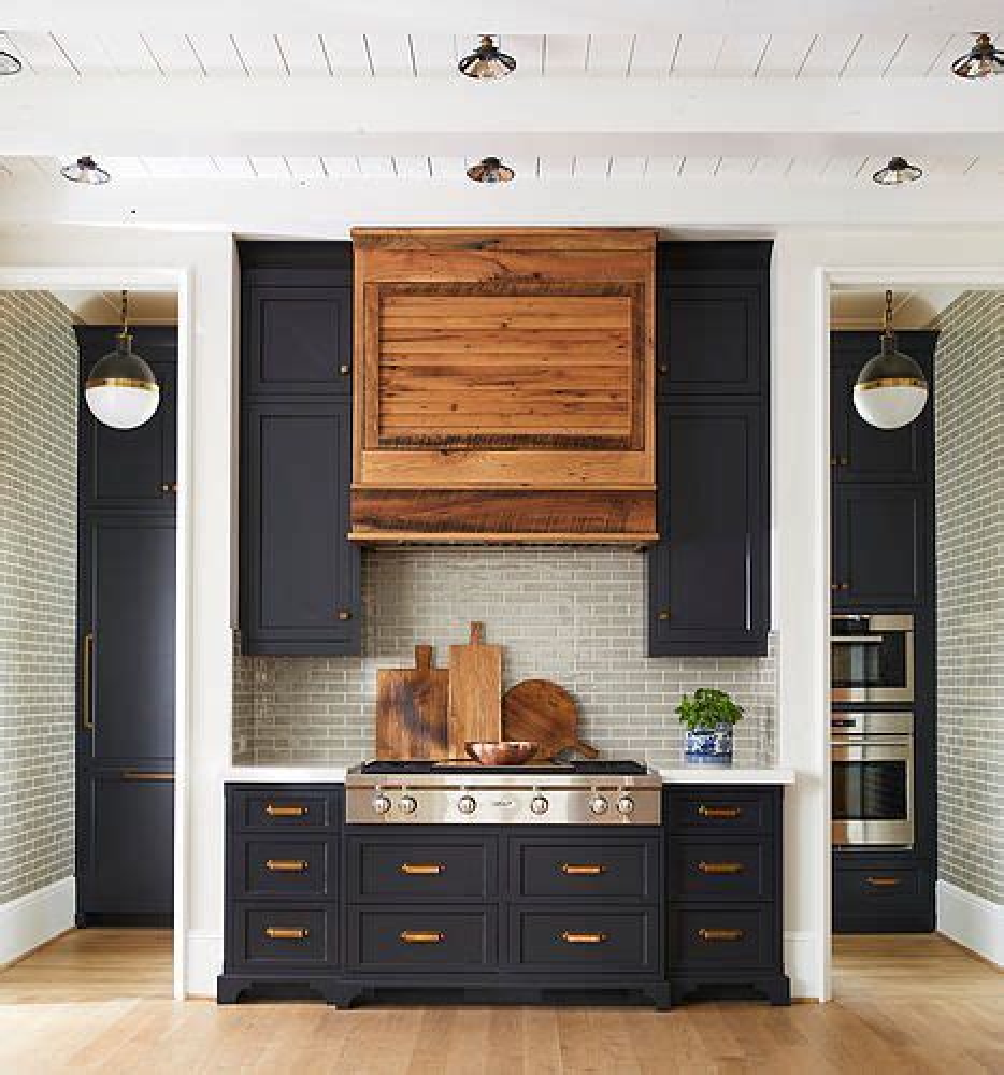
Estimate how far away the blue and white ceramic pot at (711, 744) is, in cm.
633.2
